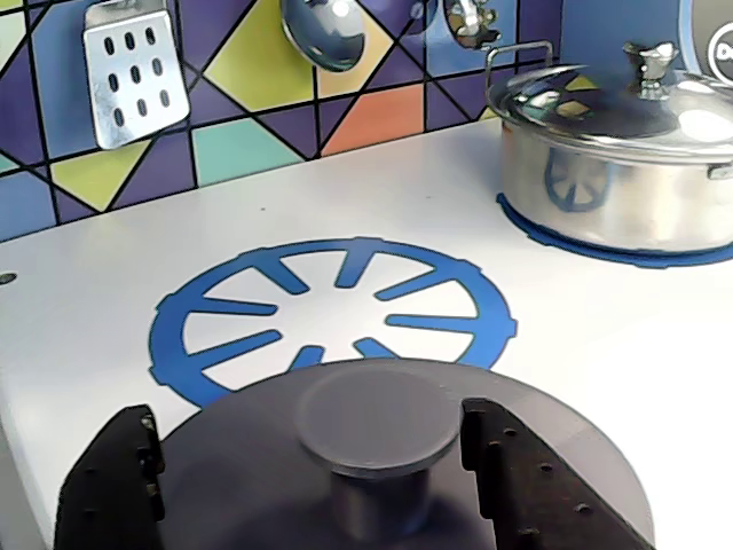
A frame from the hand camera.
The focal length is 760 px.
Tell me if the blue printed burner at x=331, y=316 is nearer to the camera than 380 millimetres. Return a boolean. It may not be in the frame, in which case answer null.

True

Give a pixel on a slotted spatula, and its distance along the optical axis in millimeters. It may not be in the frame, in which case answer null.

x=128, y=70, 246 millimetres

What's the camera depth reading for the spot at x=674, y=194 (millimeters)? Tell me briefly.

Close to 217 millimetres.

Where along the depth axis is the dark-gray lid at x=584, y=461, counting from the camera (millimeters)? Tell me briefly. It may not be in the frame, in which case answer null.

Depth: 146 millimetres.

